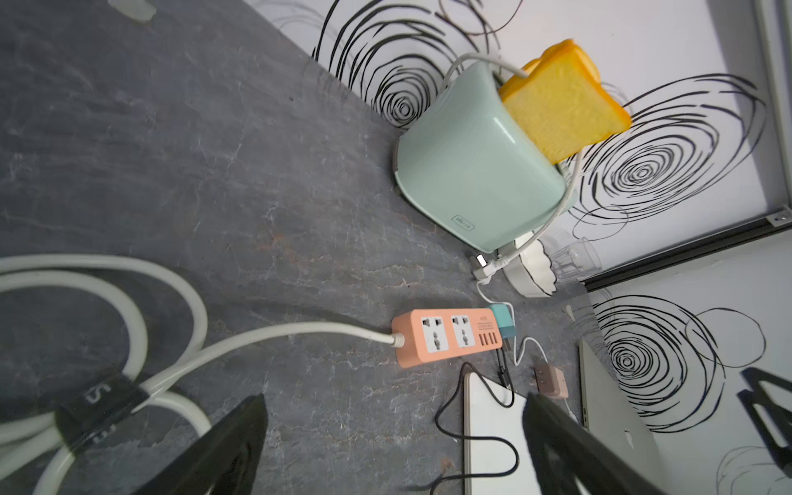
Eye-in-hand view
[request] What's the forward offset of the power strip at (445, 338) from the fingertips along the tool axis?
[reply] About 6.4 inches.
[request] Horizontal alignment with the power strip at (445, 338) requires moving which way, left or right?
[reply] Right.
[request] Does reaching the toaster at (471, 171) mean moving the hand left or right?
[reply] Right.
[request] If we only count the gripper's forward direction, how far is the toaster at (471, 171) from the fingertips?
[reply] About 10.9 inches.
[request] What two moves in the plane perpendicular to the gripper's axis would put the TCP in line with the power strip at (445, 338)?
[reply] Right 2.2 inches, down 4.9 inches.
